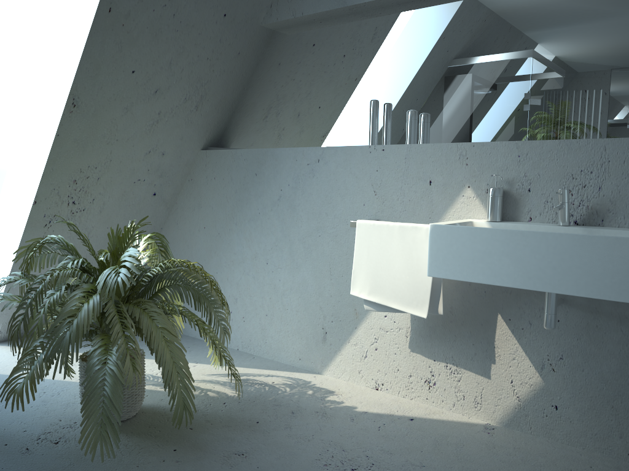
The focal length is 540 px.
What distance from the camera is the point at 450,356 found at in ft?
8.16

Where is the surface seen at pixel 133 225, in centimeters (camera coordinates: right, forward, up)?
(-73, 219, 4)

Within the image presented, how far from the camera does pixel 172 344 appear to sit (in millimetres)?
2101

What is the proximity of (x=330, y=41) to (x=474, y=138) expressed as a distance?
3.22ft

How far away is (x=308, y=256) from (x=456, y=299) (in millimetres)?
859

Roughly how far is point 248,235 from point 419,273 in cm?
124

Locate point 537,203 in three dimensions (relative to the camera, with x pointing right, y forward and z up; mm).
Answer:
(903, 2210, 128)

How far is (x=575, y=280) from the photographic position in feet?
5.80

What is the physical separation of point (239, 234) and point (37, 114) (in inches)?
49.0

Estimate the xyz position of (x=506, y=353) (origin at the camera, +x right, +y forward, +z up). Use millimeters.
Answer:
(821, 2329, -506)

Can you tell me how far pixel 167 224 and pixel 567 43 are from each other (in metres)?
2.60

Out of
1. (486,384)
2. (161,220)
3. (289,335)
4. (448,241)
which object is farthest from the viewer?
(161,220)

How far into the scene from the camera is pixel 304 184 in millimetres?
2941

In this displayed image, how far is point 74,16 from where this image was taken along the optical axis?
251 cm

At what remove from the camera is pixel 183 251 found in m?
3.61

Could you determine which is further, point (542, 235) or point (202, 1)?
point (202, 1)

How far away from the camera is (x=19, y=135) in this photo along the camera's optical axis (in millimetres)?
2917

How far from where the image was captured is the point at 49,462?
200 cm

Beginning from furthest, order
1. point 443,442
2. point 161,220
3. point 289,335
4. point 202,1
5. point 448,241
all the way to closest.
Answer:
point 161,220 → point 289,335 → point 202,1 → point 443,442 → point 448,241

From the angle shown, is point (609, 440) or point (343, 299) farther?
point (343, 299)

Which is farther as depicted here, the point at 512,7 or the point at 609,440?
the point at 512,7

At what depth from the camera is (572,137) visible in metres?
2.22

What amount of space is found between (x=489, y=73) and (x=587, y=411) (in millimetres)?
1467
